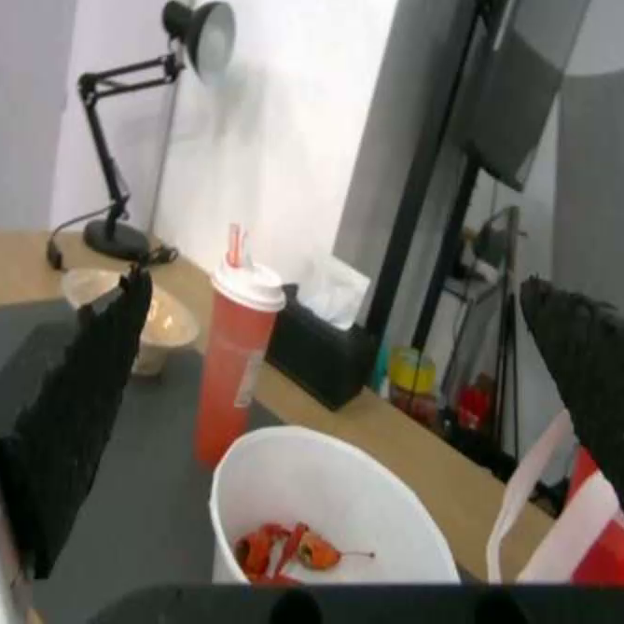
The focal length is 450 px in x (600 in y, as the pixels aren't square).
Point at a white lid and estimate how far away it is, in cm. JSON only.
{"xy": [253, 284], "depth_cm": 51.6}
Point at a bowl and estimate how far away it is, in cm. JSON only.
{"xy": [172, 326], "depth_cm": 70.6}
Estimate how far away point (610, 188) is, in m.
1.581
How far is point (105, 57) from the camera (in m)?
1.258
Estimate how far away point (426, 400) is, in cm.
112.5
